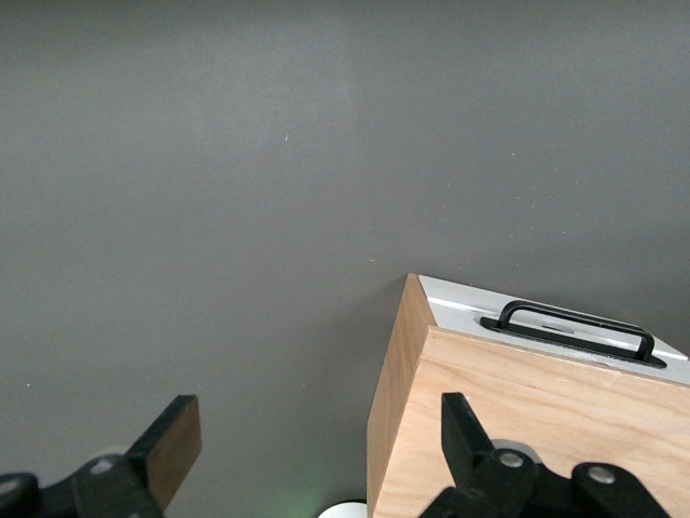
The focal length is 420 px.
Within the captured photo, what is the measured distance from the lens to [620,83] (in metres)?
0.53

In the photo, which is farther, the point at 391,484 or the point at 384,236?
the point at 384,236

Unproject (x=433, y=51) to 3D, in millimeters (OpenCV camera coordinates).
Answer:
(110, -273, 535)

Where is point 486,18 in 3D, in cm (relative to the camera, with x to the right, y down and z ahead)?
(17.5, -30.9, 52.4)

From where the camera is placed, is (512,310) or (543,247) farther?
(543,247)

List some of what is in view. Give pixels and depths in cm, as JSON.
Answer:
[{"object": "cabinet", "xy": [518, 433], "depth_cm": 42.2}]

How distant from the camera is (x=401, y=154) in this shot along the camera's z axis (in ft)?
1.86

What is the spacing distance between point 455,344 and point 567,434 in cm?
15.4

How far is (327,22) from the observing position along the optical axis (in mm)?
532

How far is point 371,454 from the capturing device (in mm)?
547

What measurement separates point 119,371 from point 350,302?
1.274ft

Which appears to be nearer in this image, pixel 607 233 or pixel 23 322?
pixel 607 233

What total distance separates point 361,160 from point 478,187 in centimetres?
16.4

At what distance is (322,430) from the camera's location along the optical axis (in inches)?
26.24

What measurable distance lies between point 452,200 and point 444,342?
246 millimetres

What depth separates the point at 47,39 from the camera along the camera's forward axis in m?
0.55

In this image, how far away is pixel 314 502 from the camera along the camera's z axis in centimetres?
69.9

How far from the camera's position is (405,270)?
60.2cm
